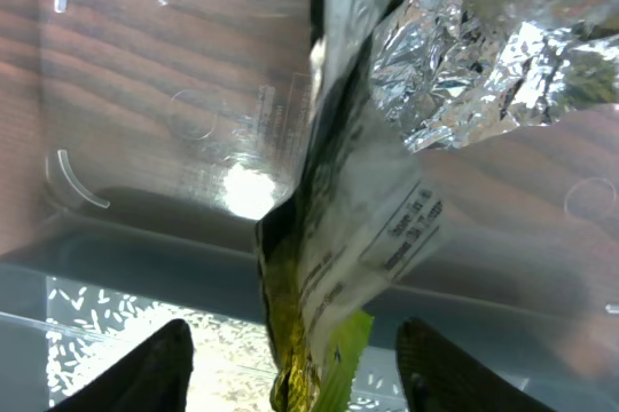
wrist cam says up or down from the gripper's centerline for the silver wrapper located at column 487, row 66?
Answer:
up
Check whether the silver wrapper located at column 487, row 66 lies right of the TCP. Return a boolean.
Answer:
true
What is the forward (approach-axis) distance from the jaw tips to the silver wrapper located at column 487, row 66? Don't use digits.
Answer:
eight centimetres
